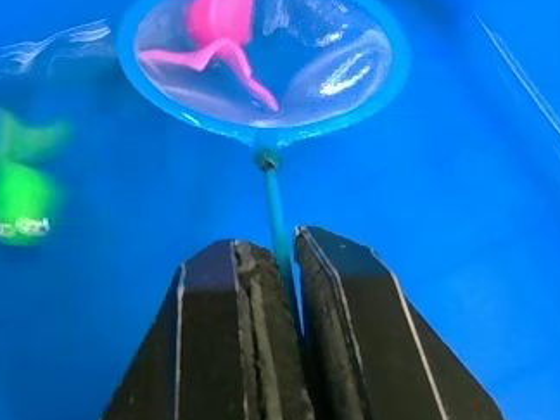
measured distance the spot at pixel <495, 82> to the spot at pixel <225, 30> (m): 0.09
the spot at pixel <144, 400> vs the pink fish at <218, 18> closest: spot at pixel <144, 400>
the spot at pixel <57, 90> depth from viewpoint (m): 0.19
the spot at pixel <225, 30> observed depth (m): 0.17
